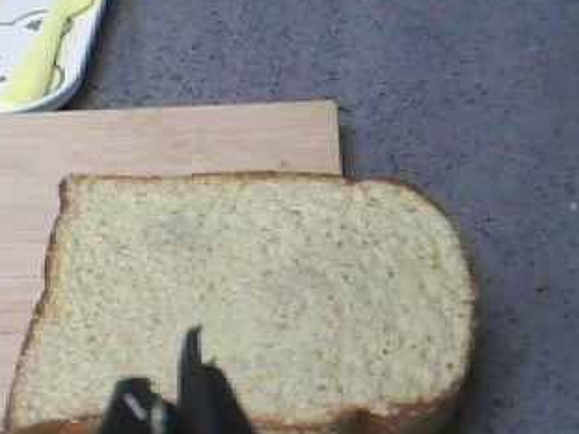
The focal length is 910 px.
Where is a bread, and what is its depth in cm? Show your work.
Position in the image: (255, 298)
Endpoints: (31, 322), (474, 318)
Apparent size = sqrt((474 - 31)**2 + (322 - 318)**2) = 443 px
Actual size ~ 13.9 cm
Distance = focal length * actual size / apparent size = 910 * 13.9 / 443 = 28.6 cm
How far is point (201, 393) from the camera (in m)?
0.105
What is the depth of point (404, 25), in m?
0.463
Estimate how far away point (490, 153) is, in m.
0.384
